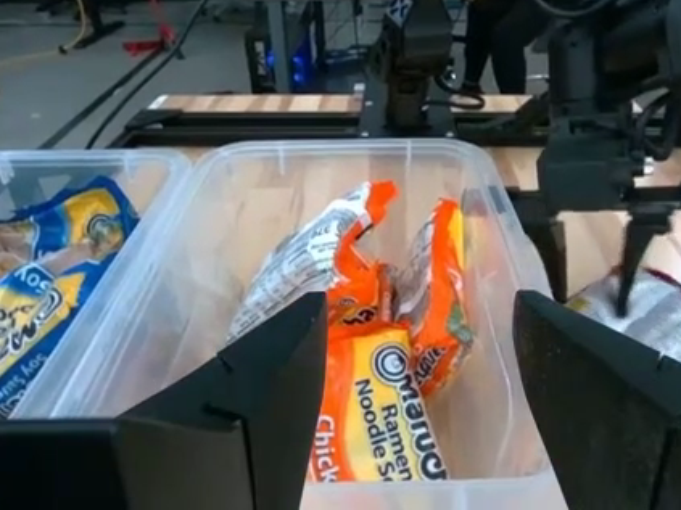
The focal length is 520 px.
Sideways adjustment for the orange packet @ [429, 282]?
a: 1 inch left b: 1 inch right
b
Sideways adjustment for the blue-and-yellow packet @ [89, 214]?
a: 8 inches left b: 8 inches right
a
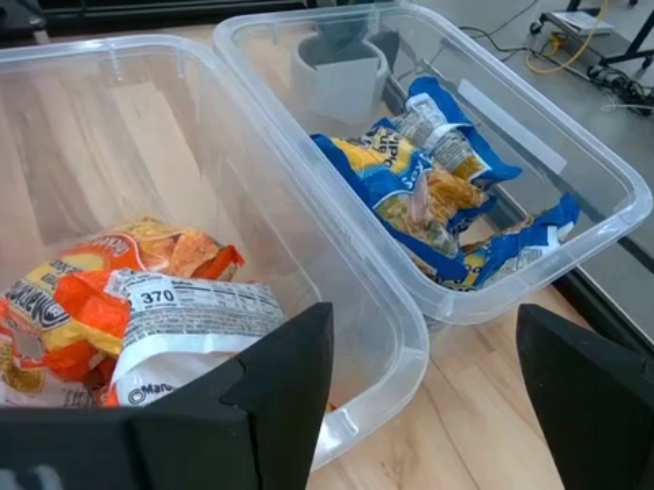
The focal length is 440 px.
Sideways adjustment for the blue-and-yellow noodle packet @ [503, 253]?
a: 2 inches left b: 2 inches right
b
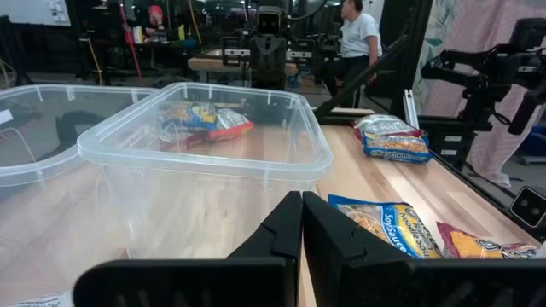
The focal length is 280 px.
Sideways adjustment for the packet @ [389, 218]?
a: 5 inches left b: 5 inches right
b
